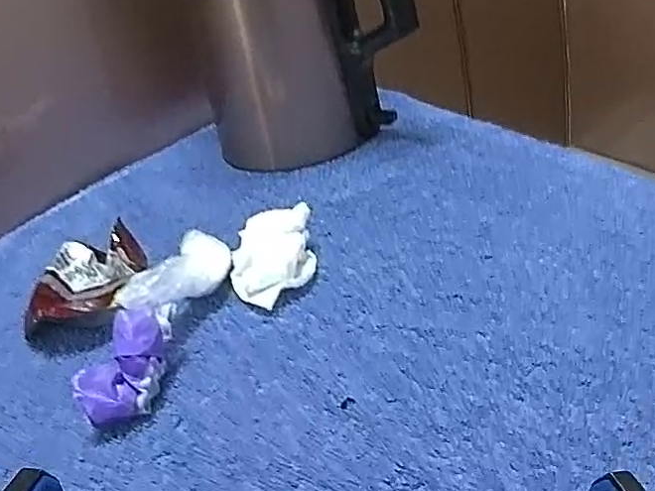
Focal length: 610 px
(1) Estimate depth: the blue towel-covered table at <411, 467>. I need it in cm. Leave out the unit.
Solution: 26.8
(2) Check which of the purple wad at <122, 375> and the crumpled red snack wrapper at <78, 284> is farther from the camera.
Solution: crumpled red snack wrapper
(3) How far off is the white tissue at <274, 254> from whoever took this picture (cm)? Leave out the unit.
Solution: 38.7
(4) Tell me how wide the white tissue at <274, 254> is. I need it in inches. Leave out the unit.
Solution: 2.1
